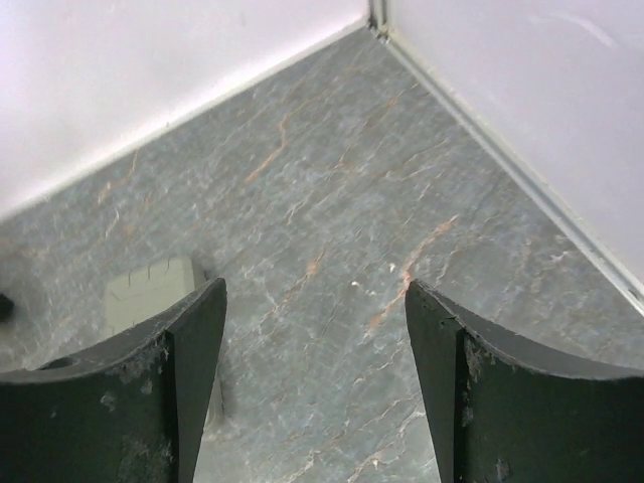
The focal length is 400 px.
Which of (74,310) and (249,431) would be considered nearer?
(249,431)

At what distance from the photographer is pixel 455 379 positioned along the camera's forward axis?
0.322 feet

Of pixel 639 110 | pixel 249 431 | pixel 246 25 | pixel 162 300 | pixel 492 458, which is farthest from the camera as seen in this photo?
pixel 246 25

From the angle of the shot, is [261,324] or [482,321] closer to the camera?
[482,321]

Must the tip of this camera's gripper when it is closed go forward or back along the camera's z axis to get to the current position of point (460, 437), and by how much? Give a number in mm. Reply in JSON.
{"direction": "back", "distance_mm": 54}

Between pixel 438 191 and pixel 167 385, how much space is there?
1.475 feet

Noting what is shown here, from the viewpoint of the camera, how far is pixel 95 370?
69mm

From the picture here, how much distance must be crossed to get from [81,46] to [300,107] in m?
0.299

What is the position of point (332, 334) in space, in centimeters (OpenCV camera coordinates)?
(1.4, 10.3, 44.4)

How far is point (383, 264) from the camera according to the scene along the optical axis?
1.530ft

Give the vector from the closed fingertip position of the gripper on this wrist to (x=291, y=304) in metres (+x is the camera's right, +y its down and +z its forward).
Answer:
(-0.032, 0.055, 0.319)

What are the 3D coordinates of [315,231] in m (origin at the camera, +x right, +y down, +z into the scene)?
(-0.006, -0.014, 0.502)

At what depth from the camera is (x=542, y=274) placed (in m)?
0.426

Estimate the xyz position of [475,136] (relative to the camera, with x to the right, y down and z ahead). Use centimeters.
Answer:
(20.3, -13.9, 51.3)

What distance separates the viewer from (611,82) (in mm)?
344

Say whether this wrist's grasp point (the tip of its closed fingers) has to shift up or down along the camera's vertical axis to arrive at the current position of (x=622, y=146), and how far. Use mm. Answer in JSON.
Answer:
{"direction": "up", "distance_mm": 108}

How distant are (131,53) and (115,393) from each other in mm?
600

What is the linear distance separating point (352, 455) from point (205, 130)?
1.623 feet

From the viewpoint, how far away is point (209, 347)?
0.129m

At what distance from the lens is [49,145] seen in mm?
589

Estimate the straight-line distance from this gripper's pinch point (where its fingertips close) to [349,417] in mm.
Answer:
305

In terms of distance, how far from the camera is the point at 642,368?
1.222 ft

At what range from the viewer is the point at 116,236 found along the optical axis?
56.3 centimetres

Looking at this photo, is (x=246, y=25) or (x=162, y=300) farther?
(x=246, y=25)

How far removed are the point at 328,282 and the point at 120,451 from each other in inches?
15.85

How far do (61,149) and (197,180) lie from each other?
227mm

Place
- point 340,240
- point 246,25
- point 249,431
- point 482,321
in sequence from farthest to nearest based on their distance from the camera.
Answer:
point 246,25 > point 340,240 > point 249,431 > point 482,321
